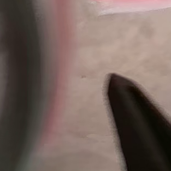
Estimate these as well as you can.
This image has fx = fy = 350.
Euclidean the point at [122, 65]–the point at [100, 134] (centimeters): 11.6
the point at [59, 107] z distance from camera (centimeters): 48.8
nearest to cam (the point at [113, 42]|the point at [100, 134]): point at [113, 42]
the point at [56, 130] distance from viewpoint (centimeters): 50.9
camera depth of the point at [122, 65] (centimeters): 48.0
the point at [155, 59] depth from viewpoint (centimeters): 48.7
